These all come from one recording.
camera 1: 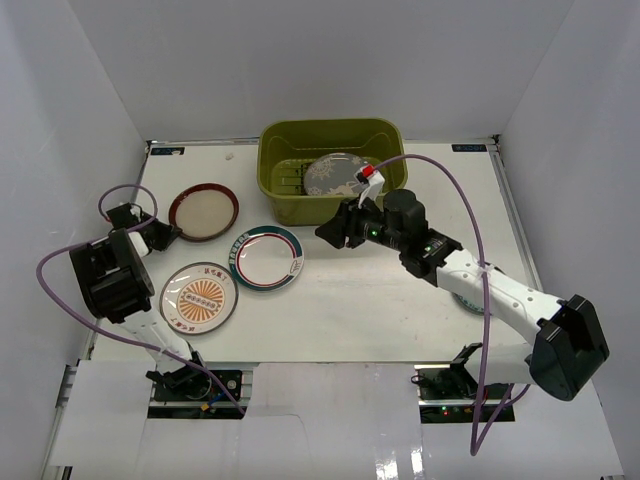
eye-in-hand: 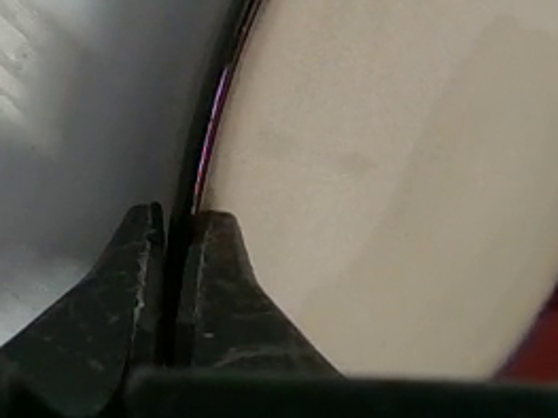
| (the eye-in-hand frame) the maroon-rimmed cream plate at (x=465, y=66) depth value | 21 cm |
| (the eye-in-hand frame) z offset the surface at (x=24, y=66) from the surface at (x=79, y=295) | 3 cm |
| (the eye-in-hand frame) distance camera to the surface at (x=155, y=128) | 15 cm |
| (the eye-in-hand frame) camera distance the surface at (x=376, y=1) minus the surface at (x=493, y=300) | -9 cm |
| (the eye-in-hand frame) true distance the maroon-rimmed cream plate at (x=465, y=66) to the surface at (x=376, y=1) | 4 cm |
